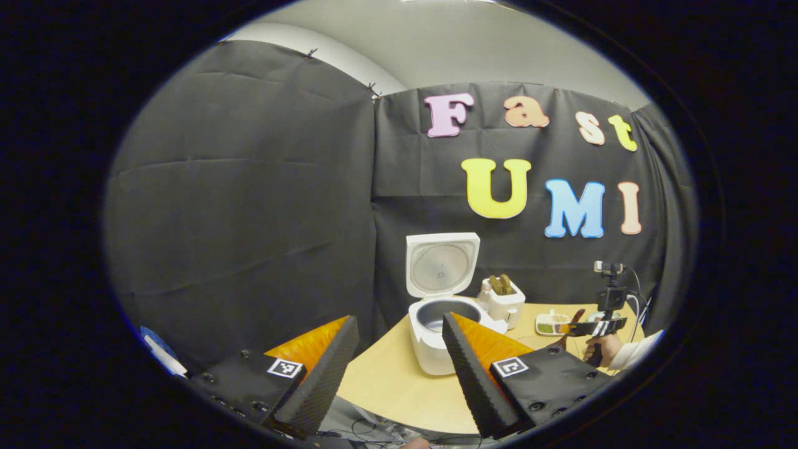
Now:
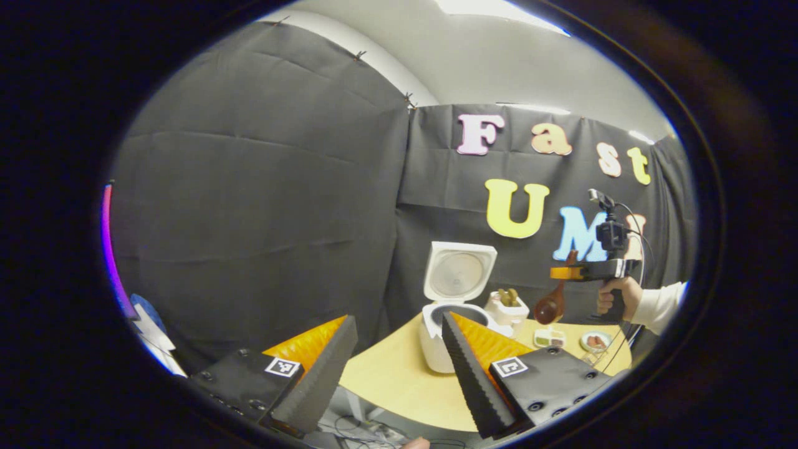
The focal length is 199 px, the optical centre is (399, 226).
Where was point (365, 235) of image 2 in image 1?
[342, 235]
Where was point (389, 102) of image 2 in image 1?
[350, 95]
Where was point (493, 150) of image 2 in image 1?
[465, 129]
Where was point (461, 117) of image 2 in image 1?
[428, 100]
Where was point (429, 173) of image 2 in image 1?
[400, 161]
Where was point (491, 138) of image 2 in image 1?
[462, 118]
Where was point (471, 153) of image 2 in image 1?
[443, 135]
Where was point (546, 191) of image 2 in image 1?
[527, 165]
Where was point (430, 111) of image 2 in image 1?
[395, 98]
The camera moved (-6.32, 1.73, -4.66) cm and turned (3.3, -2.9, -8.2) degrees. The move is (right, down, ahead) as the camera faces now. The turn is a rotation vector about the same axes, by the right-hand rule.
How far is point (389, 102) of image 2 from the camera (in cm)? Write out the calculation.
Same point in image 1: (350, 95)
Lens distortion: too large to triangulate
Depth: about 102.3 cm
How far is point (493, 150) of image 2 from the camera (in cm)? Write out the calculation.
Same point in image 1: (465, 129)
Lens distortion: too large to triangulate
Depth: about 96.8 cm
